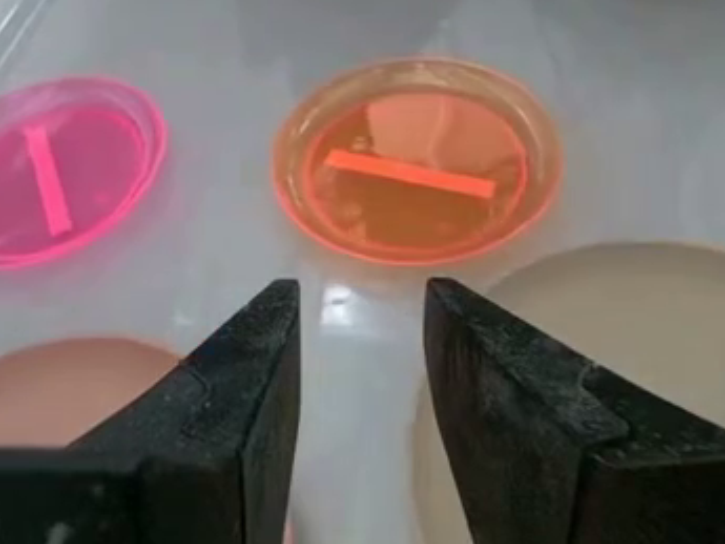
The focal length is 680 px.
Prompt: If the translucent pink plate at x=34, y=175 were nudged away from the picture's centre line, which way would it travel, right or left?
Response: Left.

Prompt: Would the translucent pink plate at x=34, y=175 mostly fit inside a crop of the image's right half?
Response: No.

